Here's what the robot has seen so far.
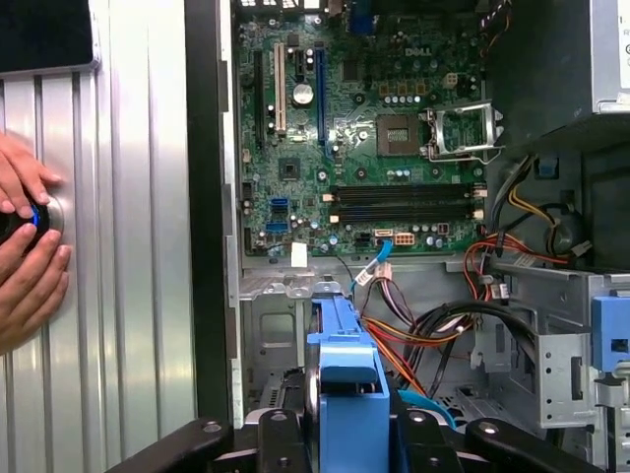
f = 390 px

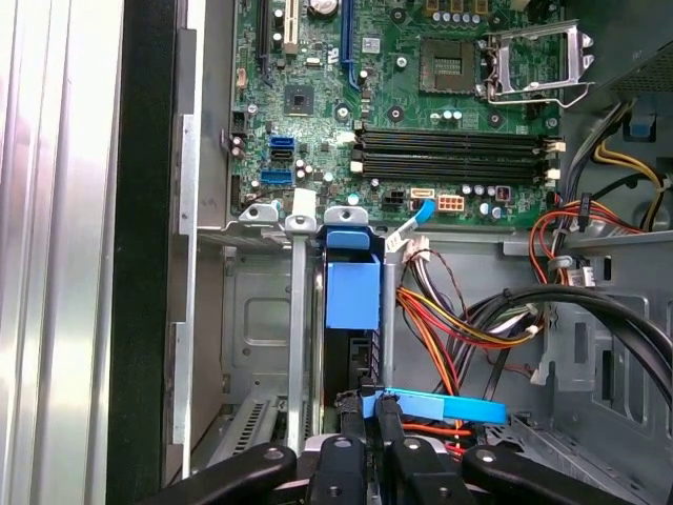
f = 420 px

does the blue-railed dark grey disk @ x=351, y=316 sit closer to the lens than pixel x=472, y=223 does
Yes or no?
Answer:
Yes.
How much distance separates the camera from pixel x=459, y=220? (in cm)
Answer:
31.7
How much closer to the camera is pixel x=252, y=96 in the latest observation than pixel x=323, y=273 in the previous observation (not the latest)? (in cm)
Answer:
8.5
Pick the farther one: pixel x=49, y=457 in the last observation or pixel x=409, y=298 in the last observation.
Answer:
pixel x=49, y=457 in the last observation
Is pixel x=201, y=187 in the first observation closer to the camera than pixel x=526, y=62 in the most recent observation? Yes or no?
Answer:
Yes.
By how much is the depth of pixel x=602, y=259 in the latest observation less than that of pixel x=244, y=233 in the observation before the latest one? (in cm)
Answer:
12.9
